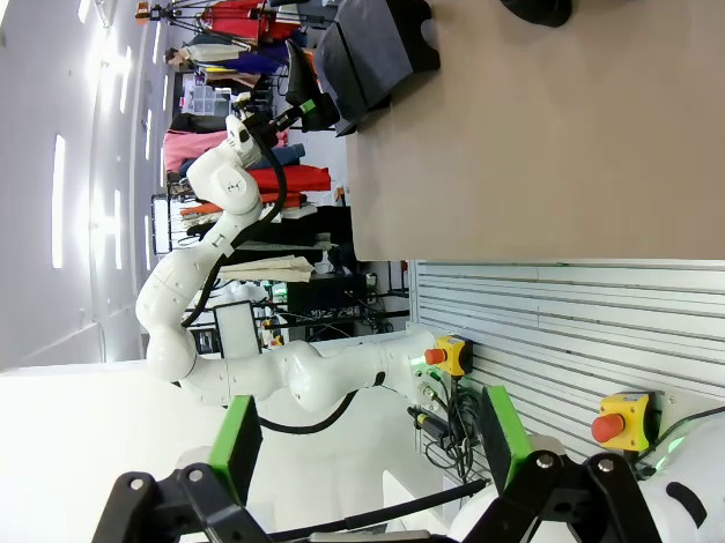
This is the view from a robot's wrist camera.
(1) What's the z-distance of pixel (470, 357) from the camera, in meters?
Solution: 0.947 meters
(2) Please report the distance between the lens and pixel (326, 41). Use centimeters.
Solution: 95.7 centimeters
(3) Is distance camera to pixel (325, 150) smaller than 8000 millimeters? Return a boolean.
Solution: true
